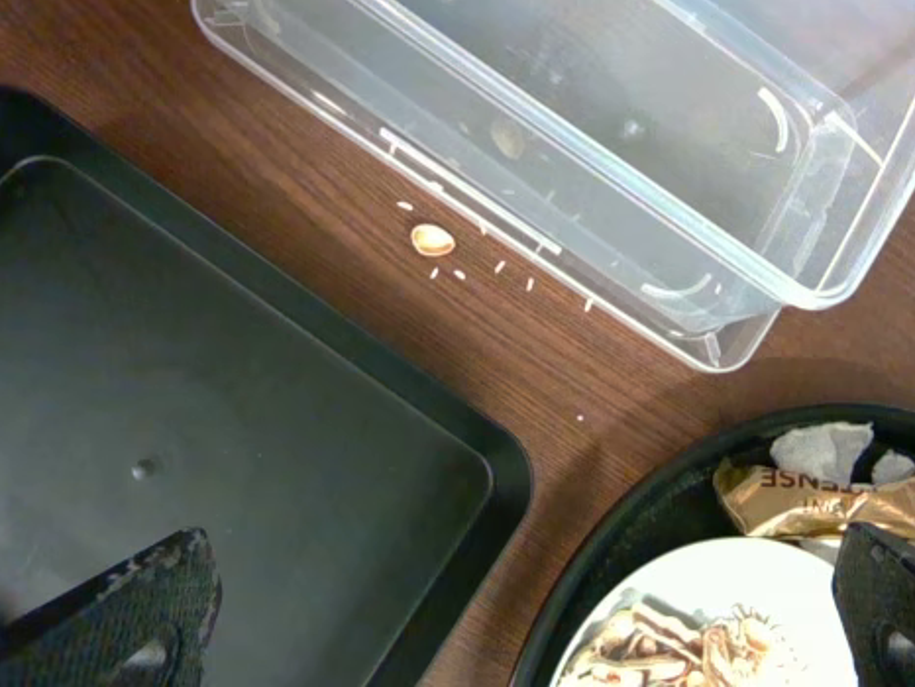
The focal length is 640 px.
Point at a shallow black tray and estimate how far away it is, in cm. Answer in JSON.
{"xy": [118, 346], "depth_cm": 26.6}
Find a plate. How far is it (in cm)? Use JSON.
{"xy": [758, 576], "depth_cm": 28.4}
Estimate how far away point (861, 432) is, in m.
0.315
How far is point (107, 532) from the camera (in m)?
0.251
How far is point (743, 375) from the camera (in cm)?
32.9
